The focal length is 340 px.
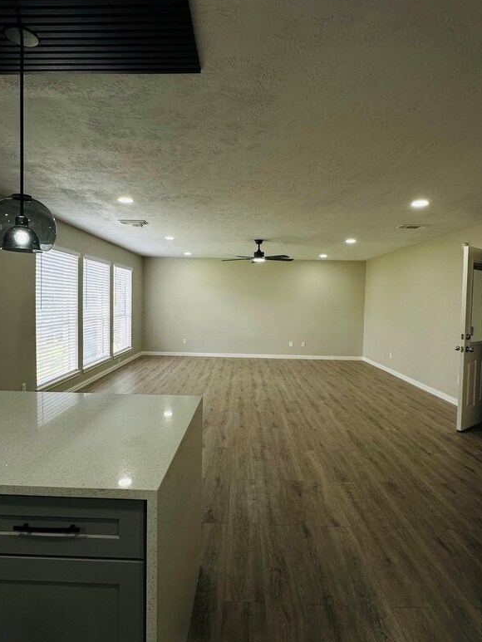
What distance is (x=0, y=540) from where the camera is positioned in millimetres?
1017

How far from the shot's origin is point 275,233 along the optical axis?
18.1ft

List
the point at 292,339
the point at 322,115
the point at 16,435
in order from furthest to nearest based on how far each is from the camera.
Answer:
the point at 292,339 → the point at 322,115 → the point at 16,435

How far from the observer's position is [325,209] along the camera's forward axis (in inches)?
159

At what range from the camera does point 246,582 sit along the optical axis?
1.83 m

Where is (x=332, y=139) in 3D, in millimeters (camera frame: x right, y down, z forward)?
(618, -1222, 2286)

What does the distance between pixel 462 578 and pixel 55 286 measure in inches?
201

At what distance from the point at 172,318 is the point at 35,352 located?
4.66 meters

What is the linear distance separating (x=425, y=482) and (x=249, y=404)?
2507mm

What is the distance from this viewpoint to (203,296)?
8839mm

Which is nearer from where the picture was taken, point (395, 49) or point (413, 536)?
point (395, 49)

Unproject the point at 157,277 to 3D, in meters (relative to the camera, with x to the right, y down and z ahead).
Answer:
(-2.18, -1.13, 8.80)

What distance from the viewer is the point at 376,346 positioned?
26.8 feet

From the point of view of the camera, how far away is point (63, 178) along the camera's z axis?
3.09 m

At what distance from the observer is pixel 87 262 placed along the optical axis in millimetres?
5698

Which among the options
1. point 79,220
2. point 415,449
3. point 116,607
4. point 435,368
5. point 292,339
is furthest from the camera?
point 292,339

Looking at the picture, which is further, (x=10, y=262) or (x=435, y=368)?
(x=435, y=368)

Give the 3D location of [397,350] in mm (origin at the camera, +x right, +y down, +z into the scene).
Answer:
(3195, 606, 7034)

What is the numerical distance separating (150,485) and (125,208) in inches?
148

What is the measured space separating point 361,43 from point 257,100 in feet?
1.91

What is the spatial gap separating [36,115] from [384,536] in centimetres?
340

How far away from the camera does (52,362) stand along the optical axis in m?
4.78
